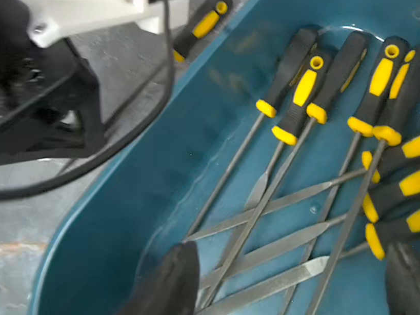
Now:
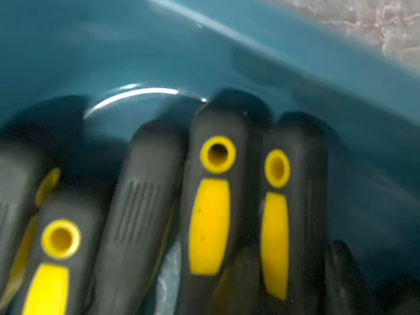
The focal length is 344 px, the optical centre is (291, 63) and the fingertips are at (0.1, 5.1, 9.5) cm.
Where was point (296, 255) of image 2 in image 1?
[406, 85]
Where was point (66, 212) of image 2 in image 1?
[320, 54]
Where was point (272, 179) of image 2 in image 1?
[406, 59]
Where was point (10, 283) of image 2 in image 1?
[295, 77]
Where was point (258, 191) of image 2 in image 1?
[401, 64]
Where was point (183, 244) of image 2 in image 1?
[368, 81]
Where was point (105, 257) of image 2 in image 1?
[330, 72]
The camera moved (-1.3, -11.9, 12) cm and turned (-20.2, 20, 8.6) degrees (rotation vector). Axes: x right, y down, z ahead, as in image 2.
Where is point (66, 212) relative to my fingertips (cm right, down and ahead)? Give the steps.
In image 1: (320, 54)
Lens distortion: small
Without the rotation = (320, 54) rotated by (20.2, -20, -8.6) degrees = (182, -72)
Shift in y = -72 - 212 = -284 px
Pixels from centre = -72 - 63 = -135 px
Depth = (focal length × move down - pixels from centre × move ahead) / shift = (344 × (-11.9) - (-135) × 12) / (-284) = (-4093.6 - (-1620)) / (-284) = -2473.6 / (-284) = 8.7 cm
Right of the camera ≈ -5.7 cm
Down from the camera ≈ 3.5 cm
From the fingertips = (right, down, depth) - fingertips = (-5.7, 3.5, 8.7) - (0.1, 5.1, 9.5) = (-5.8, -1.6, -0.8) cm
Would the fingertips close on that exact spot? no
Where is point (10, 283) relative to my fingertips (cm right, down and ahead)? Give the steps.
In image 1: (295, 77)
Lens distortion: small
Without the rotation = (295, 77) rotated by (20.2, -20, -8.6) degrees = (159, -43)
Shift in y = -43 - 283 = -326 px
Pixels from centre = -43 - 63 = -106 px
Depth = (focal length × move down - pixels from centre × move ahead) / shift = (344 × (-11.9) - (-106) × 12) / (-326) = (-4093.6 - (-1272)) / (-326) = -2821.6 / (-326) = 8.7 cm
Right of the camera ≈ -7.1 cm
Down from the camera ≈ 5.2 cm
From the fingertips = (right, down, depth) - fingertips = (-7.1, 5.2, 8.7) - (0.1, 5.1, 9.5) = (-7.2, 0.1, -0.8) cm
Would the fingertips close on that exact spot? no
